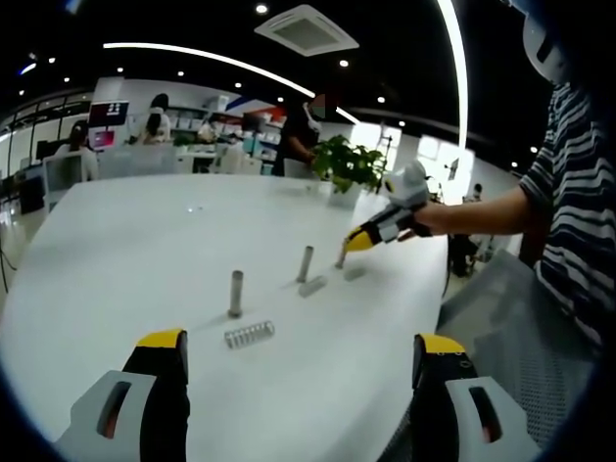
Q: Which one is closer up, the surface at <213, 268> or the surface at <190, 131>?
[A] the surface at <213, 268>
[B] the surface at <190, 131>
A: [A] the surface at <213, 268>
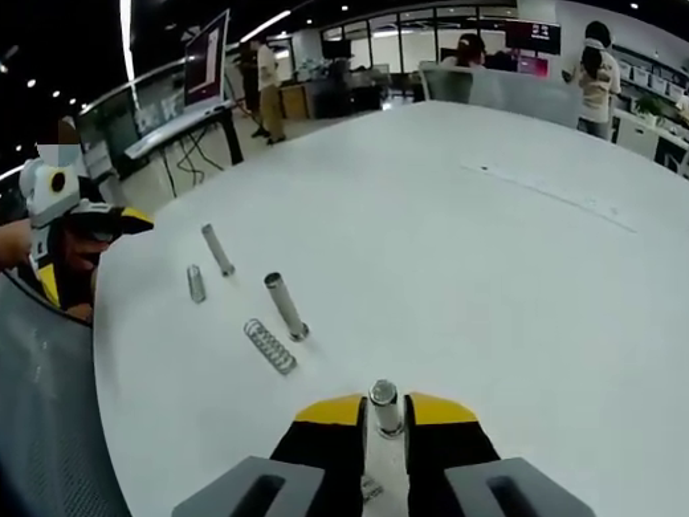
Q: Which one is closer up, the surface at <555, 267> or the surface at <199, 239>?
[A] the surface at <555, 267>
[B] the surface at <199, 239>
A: [A] the surface at <555, 267>
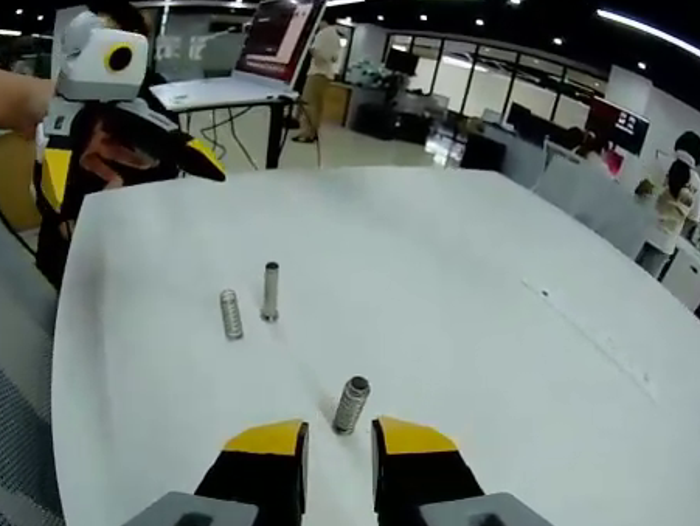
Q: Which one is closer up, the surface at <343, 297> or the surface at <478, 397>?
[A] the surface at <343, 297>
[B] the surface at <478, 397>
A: [B] the surface at <478, 397>
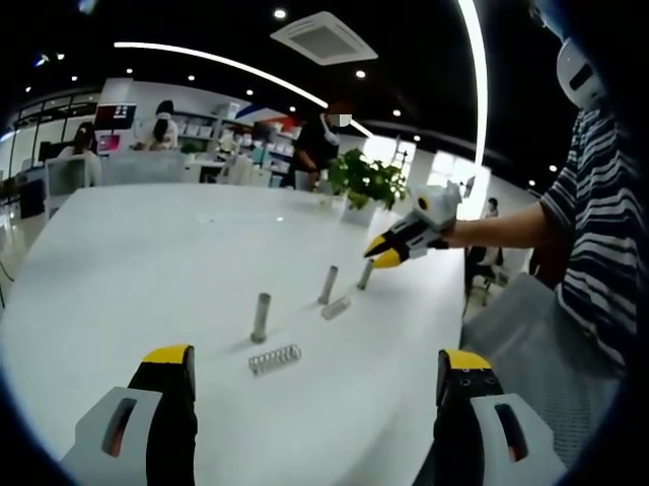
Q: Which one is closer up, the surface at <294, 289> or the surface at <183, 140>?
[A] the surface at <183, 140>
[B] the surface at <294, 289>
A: [B] the surface at <294, 289>
